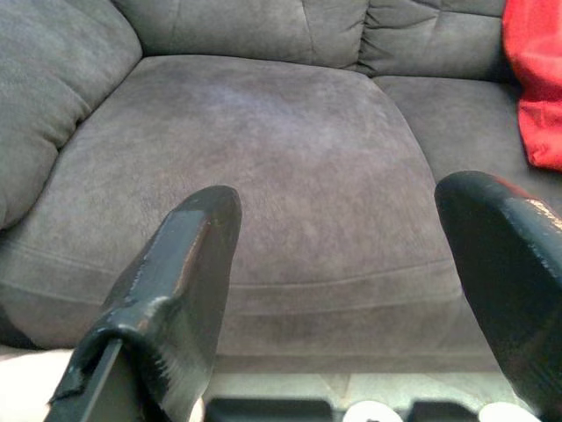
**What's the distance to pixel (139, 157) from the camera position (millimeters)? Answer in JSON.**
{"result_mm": 406}

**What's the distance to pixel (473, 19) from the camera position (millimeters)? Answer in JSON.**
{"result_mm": 726}

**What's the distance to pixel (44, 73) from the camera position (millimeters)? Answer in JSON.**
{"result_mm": 408}

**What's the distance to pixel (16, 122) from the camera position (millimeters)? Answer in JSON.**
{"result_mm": 348}

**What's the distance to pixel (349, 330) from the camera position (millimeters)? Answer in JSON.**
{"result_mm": 428}

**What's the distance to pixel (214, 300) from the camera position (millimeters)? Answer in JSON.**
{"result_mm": 73}

